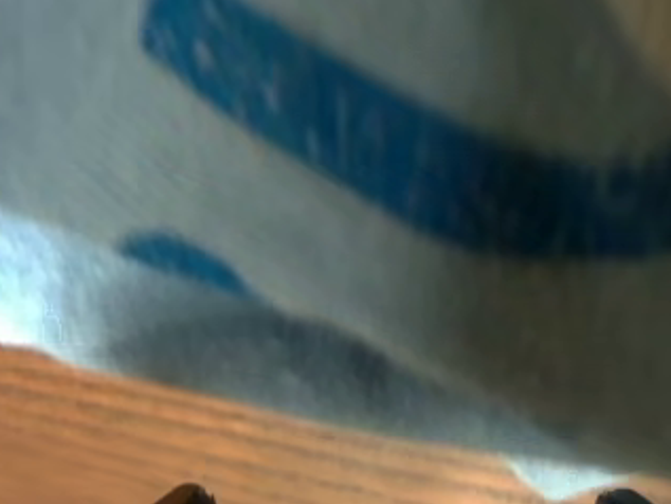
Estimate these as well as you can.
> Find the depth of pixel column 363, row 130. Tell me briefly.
Looks like 3.9 inches.
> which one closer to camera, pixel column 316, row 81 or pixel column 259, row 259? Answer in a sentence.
Pixel column 316, row 81 is nearer.
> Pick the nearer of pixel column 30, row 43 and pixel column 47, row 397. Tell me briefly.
Pixel column 30, row 43.
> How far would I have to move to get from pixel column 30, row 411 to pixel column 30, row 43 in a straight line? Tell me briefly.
Somewhere around 3.7 inches.
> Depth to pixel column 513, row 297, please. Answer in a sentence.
It's about 4.1 inches away.
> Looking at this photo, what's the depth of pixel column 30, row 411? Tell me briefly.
6.7 inches, roughly.
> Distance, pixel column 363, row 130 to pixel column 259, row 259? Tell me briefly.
roughly 1.2 inches
